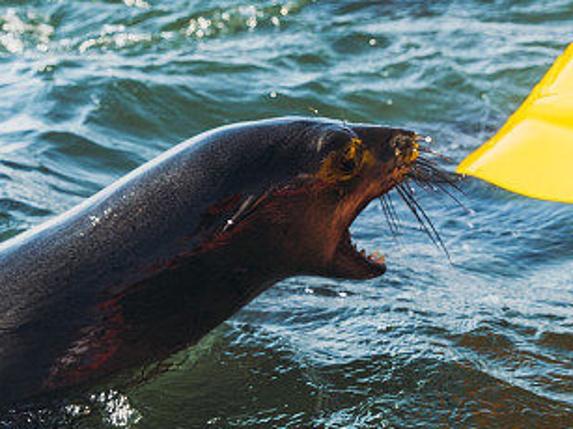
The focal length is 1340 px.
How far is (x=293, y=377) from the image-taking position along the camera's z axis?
3925mm

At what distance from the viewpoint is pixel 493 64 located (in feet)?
23.1

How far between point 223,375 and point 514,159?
1.17 m

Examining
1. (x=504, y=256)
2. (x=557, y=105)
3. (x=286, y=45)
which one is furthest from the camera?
(x=286, y=45)

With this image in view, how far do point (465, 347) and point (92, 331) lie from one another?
119 centimetres

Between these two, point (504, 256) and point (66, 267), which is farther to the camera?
point (504, 256)

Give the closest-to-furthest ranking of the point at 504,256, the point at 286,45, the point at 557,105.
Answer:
the point at 557,105, the point at 504,256, the point at 286,45

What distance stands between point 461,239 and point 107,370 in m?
1.88

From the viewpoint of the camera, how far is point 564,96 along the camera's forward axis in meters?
3.41

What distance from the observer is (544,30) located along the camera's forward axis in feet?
25.2

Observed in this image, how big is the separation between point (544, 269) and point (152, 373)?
1701 mm

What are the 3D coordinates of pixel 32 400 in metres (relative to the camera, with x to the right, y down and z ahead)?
(-0.64, 0.47, 3.48)

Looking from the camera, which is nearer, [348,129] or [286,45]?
[348,129]

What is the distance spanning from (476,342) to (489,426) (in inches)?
20.4

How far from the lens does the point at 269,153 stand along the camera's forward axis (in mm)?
3759

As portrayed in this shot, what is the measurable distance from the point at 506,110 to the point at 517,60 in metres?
0.81

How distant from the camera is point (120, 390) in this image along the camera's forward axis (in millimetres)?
3671

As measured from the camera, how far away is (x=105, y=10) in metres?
8.61

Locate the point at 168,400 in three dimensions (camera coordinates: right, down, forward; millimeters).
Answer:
(-329, 524, 3840)

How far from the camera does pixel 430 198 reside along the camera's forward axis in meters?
5.43

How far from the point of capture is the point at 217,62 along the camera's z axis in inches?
285

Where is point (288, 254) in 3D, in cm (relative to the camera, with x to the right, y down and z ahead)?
(1, 11, 382)
